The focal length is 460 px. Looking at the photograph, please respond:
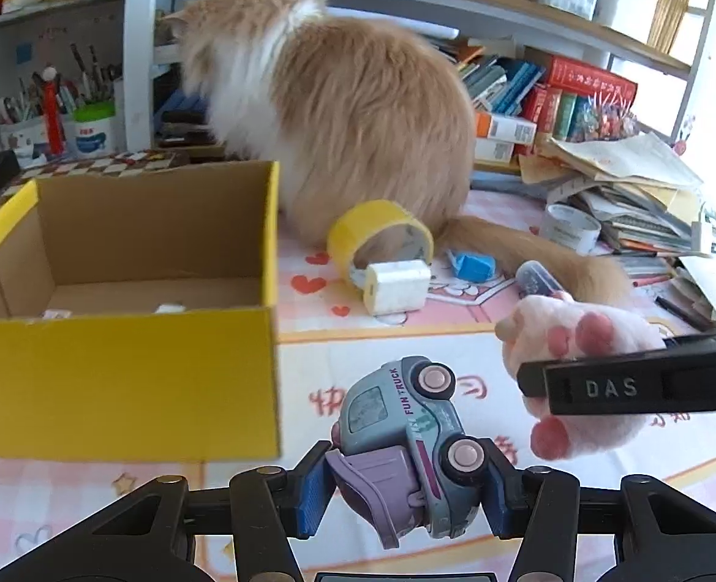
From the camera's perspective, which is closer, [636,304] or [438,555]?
[438,555]

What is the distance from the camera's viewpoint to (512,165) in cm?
73.5

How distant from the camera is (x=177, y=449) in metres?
0.25

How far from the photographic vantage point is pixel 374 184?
43.9 cm

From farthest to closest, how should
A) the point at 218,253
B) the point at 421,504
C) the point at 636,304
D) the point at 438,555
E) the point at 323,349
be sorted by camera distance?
the point at 636,304 > the point at 218,253 > the point at 323,349 > the point at 438,555 > the point at 421,504

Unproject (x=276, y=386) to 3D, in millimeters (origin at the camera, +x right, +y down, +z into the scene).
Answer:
(-43, 49, 233)

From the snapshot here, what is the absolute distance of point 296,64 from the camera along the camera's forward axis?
415mm

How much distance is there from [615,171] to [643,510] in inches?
25.02

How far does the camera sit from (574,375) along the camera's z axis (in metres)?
0.16

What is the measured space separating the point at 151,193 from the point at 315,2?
248 mm

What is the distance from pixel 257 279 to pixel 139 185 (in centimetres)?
14.3

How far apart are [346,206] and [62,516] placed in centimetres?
35.8

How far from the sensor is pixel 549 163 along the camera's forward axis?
2.289 feet

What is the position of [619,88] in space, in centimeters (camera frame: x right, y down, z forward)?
(49.5, -41.5, 72.8)

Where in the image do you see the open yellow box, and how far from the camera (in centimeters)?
[100, 376], 21.0 centimeters

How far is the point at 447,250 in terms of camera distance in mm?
491

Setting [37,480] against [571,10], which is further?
[571,10]

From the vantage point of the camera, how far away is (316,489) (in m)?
0.11
